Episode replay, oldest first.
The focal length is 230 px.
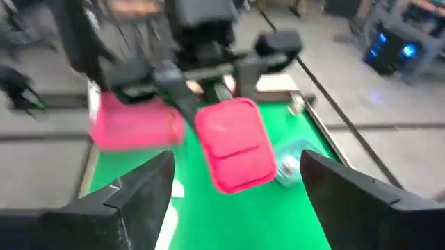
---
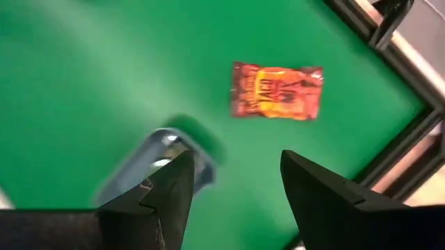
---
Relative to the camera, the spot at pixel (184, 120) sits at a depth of 0.3 meters.
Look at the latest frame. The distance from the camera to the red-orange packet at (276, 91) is 0.3 meters.
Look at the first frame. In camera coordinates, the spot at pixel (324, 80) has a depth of 2.7 meters.
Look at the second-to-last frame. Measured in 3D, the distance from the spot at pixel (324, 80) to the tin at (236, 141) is 2.9 meters.
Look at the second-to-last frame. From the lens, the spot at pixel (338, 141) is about 2.0 meters away.
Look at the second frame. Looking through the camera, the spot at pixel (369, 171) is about 0.3 meters away.
